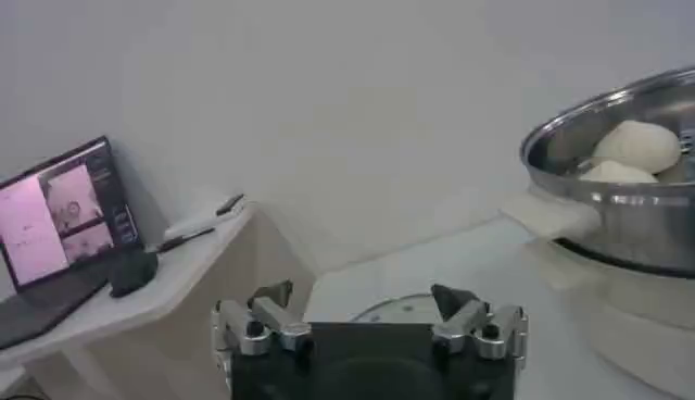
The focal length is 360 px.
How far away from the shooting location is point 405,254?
0.731 m

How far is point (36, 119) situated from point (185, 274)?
1.916 ft

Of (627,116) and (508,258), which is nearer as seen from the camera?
(627,116)

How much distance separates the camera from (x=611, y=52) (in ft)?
1.894

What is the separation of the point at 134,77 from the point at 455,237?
722mm

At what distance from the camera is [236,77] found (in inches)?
27.25

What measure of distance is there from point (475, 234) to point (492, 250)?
74 millimetres

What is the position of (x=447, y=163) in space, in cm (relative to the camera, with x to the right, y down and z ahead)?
(19.7, -7.1, 68.7)

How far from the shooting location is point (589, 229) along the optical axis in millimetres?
281

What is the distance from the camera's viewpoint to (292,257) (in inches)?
31.84

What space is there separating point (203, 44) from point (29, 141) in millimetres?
485

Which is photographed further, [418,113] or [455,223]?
[455,223]

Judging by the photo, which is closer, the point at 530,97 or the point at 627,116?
the point at 627,116

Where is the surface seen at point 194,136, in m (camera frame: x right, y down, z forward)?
(-0.313, -0.133, 0.744)

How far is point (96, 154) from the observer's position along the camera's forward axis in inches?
29.96

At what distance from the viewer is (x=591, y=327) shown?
14.03 inches

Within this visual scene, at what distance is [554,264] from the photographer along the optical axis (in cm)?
33.8
